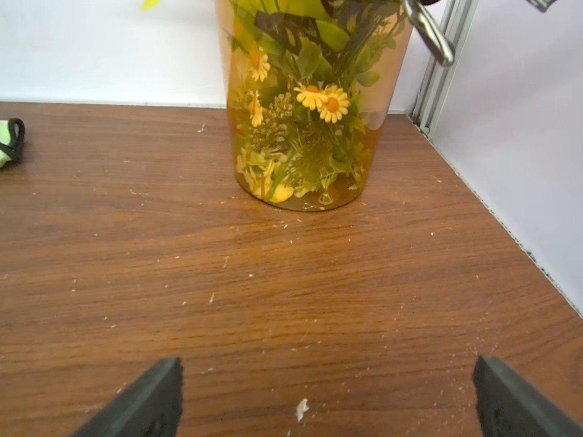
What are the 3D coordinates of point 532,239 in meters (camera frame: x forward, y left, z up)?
(0.288, -0.234, -0.018)

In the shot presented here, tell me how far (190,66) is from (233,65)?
20.6 cm

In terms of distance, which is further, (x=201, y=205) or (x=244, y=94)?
(x=201, y=205)

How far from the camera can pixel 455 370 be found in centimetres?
19.2

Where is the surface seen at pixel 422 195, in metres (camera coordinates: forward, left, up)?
(0.326, -0.142, 0.023)

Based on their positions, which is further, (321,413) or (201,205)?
(201,205)

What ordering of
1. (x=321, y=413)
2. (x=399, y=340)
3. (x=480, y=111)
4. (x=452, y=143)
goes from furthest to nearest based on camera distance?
(x=452, y=143)
(x=480, y=111)
(x=399, y=340)
(x=321, y=413)

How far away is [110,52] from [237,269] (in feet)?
1.08

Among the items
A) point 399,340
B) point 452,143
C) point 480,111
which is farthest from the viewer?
point 452,143

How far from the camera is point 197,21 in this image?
1.252 feet

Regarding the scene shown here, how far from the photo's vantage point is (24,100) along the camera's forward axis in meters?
0.41

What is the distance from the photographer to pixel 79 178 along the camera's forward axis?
1.025 ft

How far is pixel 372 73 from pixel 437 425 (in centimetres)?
20.9

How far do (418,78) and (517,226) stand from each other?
27.3 cm

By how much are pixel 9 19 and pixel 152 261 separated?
1.121 feet

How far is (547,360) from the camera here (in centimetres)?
20.0

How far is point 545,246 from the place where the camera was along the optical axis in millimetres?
276

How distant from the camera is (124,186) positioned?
1.005 ft

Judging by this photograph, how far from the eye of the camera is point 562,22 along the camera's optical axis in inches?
10.72

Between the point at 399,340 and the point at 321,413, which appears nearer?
the point at 321,413

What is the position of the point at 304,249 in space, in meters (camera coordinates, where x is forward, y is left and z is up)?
(0.258, -0.012, -0.023)

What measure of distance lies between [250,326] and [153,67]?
13.83 inches

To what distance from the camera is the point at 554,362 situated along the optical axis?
19.9cm
